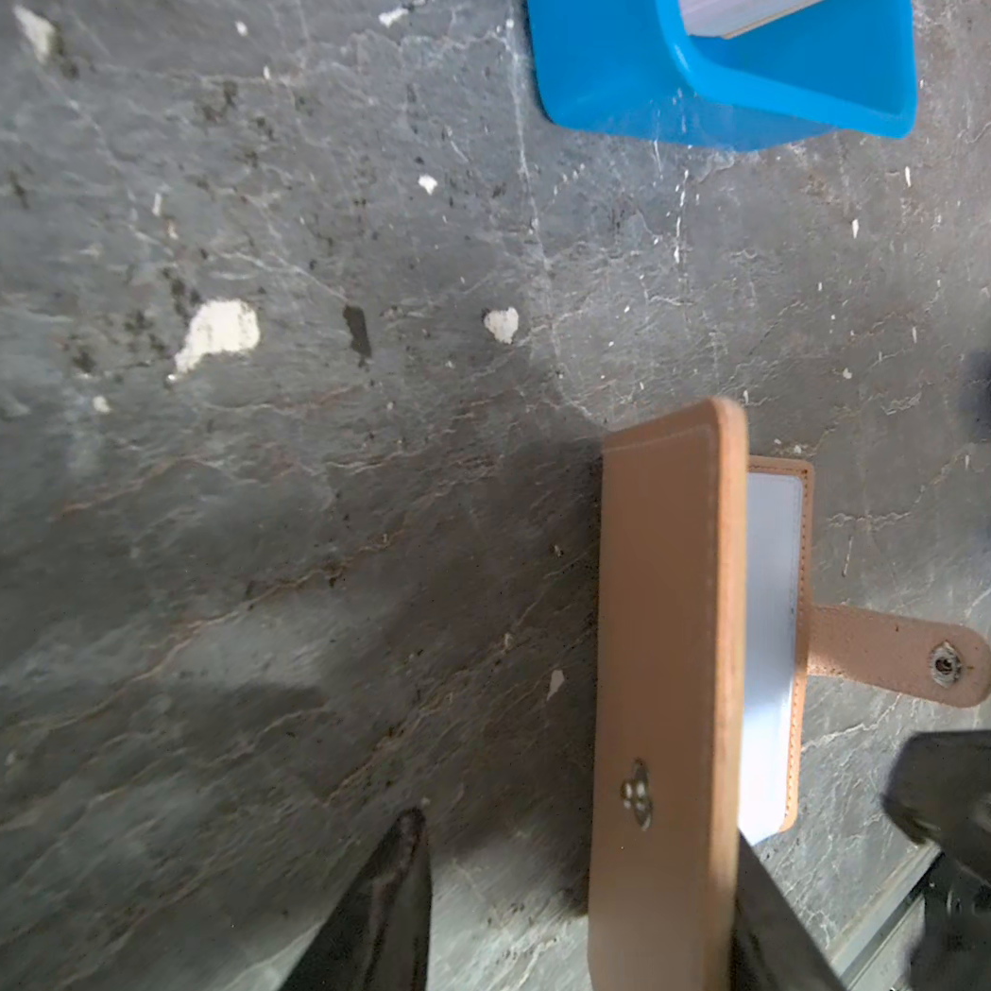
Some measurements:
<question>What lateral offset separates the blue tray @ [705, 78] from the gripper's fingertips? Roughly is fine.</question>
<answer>Best guess: 23 mm right.</answer>
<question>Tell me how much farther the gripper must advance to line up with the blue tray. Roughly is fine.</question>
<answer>Around 54 mm forward.</answer>
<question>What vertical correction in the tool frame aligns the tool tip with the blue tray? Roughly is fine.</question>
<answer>Roughly 98 mm up.</answer>
